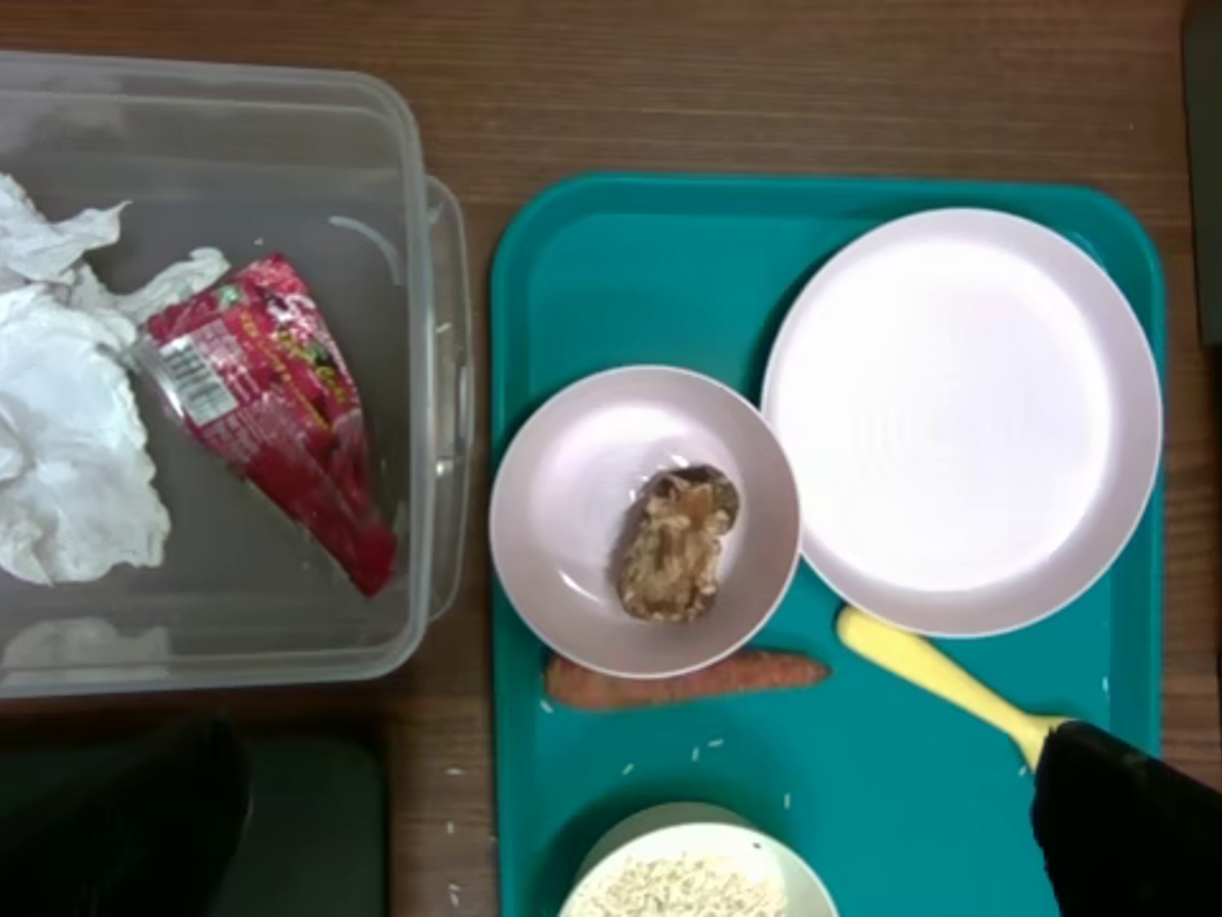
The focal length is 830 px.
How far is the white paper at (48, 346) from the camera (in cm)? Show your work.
Real size ≈ 13.5 cm
Opposite edges: (0, 567), (78, 214)
Apparent size = √((78 - 0)² + (567 - 214)²) = 362 px
Distance = focal length · real size / apparent size = 830 · 13.5 / 362 = 31.0 cm
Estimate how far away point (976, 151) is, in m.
0.381
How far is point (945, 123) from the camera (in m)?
0.380
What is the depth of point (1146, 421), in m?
0.374
